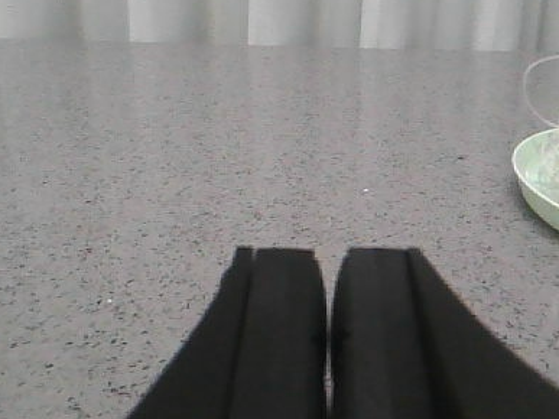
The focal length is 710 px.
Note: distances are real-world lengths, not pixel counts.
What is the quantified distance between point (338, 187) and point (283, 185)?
0.033 meters

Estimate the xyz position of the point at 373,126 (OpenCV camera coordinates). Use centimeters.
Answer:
(7.1, -6.2, 52.6)

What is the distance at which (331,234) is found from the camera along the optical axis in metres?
0.369

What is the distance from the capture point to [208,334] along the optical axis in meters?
0.091

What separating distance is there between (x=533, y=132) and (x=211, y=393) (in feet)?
1.583

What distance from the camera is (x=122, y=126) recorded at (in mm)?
528

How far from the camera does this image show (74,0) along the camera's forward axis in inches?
31.47

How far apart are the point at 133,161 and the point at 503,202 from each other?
23.3cm

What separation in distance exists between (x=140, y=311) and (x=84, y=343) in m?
0.027

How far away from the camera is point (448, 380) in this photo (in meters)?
0.078

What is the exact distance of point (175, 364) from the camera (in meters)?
0.085

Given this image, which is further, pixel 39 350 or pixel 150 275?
pixel 150 275

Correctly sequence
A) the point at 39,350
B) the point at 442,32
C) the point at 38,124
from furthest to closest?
1. the point at 442,32
2. the point at 38,124
3. the point at 39,350

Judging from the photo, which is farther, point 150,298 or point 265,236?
point 265,236

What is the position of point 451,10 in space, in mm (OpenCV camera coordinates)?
(192, -222, 767)

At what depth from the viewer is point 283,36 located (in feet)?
2.581

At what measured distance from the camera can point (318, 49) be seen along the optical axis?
77.1 centimetres

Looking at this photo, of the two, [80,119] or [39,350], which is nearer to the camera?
[39,350]

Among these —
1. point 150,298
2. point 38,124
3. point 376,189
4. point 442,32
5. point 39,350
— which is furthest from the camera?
point 442,32

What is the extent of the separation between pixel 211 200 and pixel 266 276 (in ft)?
0.999

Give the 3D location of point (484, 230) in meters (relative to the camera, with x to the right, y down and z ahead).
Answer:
(0.108, 0.011, 0.370)

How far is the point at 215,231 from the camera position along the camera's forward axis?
0.374m
